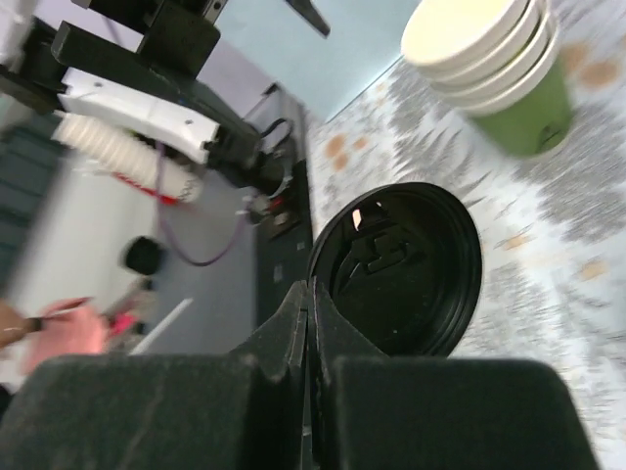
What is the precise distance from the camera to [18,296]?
1927 mm

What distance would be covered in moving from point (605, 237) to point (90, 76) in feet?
1.943

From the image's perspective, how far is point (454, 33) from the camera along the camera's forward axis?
0.252 m

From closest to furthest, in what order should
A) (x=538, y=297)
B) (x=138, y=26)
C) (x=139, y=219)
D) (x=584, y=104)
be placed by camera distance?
(x=138, y=26) → (x=538, y=297) → (x=584, y=104) → (x=139, y=219)

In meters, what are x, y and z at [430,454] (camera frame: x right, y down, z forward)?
(0.009, 0.016, 0.029)

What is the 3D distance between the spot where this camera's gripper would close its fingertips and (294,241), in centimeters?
41.9

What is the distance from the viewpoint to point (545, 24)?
0.241m

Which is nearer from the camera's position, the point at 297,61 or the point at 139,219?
the point at 297,61

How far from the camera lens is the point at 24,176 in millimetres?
2189

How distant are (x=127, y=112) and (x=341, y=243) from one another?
459 mm

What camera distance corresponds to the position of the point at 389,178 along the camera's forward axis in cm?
47.4

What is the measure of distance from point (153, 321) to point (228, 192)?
1.057 feet

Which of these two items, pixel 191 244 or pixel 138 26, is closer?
pixel 138 26

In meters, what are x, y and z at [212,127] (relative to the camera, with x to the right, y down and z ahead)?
(-0.141, -0.156, 0.537)

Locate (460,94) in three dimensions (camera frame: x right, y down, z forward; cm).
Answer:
(10.5, -10.4, 27.4)

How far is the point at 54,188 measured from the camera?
87.72 inches

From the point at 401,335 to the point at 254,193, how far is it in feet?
1.860

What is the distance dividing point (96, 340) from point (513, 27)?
1.062 m

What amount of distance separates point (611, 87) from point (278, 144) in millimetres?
504

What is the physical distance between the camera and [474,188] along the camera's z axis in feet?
1.254

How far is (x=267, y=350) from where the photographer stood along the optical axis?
0.269 ft

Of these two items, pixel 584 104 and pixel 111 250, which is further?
pixel 111 250

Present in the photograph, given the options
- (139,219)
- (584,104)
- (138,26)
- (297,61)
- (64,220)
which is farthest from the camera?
(139,219)

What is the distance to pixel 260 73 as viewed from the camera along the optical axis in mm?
819

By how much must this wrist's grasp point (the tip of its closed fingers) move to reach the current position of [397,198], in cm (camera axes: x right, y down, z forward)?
(3.8, -3.7, 1.9)

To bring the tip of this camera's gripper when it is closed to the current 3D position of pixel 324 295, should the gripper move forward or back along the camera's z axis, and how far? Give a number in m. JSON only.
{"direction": "back", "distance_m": 0.025}

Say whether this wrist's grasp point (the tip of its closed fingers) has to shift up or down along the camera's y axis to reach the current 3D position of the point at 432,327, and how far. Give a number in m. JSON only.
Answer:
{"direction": "down", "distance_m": 0.022}
